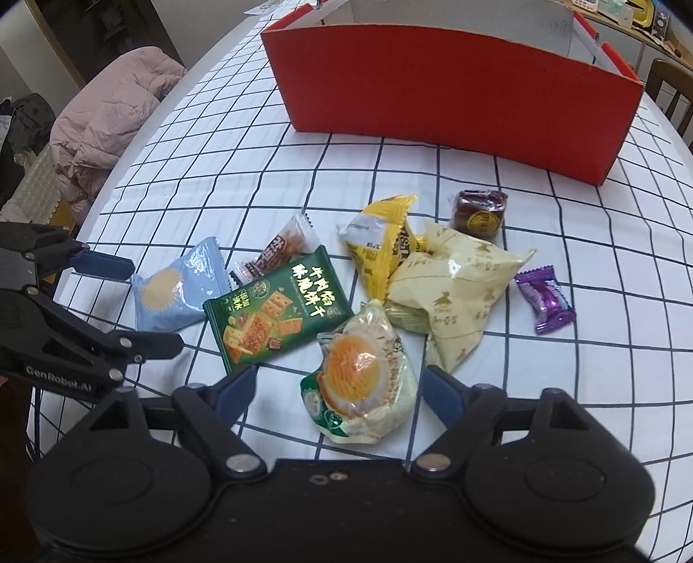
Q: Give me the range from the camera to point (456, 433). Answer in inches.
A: 2.6 in
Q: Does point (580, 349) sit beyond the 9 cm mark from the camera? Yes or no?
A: Yes
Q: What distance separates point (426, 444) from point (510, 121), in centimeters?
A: 22.4 cm
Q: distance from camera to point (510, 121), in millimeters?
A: 188 mm
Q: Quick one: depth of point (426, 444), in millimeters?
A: 152 mm
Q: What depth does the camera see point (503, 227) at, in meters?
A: 0.199 m
